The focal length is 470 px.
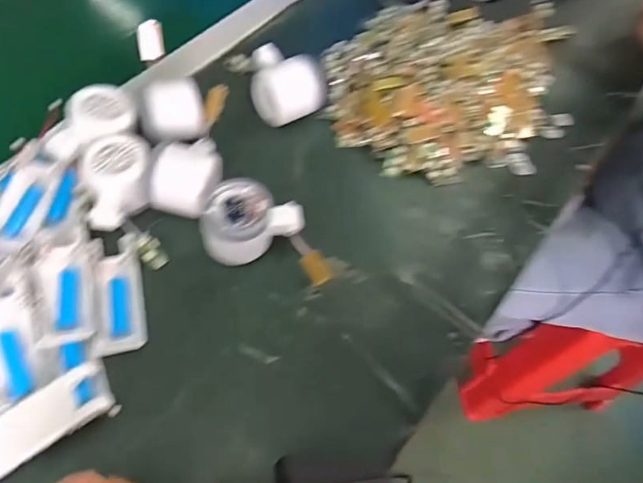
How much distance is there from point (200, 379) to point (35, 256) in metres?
0.175

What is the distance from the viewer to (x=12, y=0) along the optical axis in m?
0.654

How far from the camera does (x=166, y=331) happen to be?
14.92 inches

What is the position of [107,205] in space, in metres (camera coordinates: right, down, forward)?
(-0.186, -0.031, 0.393)

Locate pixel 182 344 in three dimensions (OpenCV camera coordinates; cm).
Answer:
(-11.6, 8.6, 37.8)

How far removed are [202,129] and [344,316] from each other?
22.2 centimetres

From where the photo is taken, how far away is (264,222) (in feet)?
1.290

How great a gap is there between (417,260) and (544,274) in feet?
1.131

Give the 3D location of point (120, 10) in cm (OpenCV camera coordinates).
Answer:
(-33.0, -37.8, 75.3)

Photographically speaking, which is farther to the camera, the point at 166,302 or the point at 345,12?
the point at 345,12

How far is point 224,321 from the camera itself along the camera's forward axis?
0.394m

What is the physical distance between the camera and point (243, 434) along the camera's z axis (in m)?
0.348

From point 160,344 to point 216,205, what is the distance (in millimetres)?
124

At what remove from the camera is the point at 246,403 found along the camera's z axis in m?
0.361

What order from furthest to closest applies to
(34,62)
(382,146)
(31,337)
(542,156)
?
(34,62) → (542,156) → (382,146) → (31,337)

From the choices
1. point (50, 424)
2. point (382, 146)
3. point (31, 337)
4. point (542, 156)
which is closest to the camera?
point (50, 424)

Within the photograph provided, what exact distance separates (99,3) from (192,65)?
33.6cm

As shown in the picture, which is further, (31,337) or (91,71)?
(91,71)

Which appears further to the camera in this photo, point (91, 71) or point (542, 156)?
point (91, 71)

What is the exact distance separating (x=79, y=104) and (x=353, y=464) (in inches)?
14.84

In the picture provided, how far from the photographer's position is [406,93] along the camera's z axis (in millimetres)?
519

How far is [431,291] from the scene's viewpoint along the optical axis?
42.9 cm

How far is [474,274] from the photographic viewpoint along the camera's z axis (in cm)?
43.4
